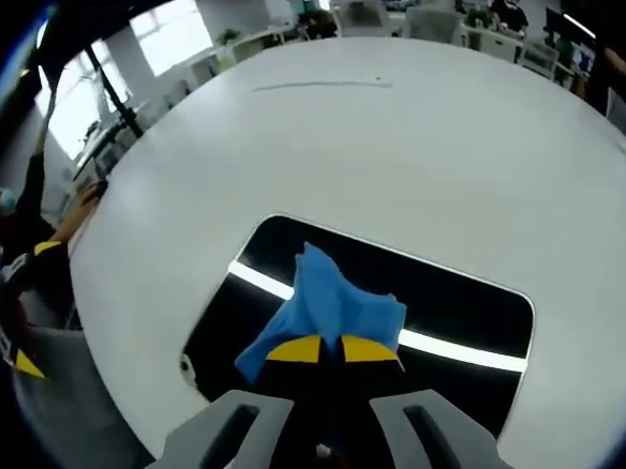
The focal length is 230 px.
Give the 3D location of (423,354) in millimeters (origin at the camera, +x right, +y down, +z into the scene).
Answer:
(66, 72, 110)

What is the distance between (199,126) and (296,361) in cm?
46.4

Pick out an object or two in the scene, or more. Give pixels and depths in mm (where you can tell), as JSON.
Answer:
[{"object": "blue cleaning cloth", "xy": [329, 306], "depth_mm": 115}, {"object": "mirror", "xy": [436, 296]}]

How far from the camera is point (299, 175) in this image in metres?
0.22

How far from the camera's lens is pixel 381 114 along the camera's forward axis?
25.5 cm

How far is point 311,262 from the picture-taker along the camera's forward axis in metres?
0.13

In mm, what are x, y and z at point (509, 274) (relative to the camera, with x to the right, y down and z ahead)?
(147, 30, 120)

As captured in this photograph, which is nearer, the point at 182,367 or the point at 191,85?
the point at 182,367

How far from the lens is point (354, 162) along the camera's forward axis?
0.21 meters

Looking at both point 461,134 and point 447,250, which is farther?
point 461,134

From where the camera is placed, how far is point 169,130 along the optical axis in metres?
0.46

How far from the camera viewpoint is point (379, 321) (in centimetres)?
10.4

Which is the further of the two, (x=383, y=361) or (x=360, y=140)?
(x=360, y=140)

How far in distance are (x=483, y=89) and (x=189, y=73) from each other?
5077 millimetres

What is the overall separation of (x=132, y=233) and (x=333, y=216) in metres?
0.29

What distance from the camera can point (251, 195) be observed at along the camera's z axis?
0.22 metres

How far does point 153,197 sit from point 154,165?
0.411 ft

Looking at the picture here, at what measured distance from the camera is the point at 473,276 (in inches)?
4.95
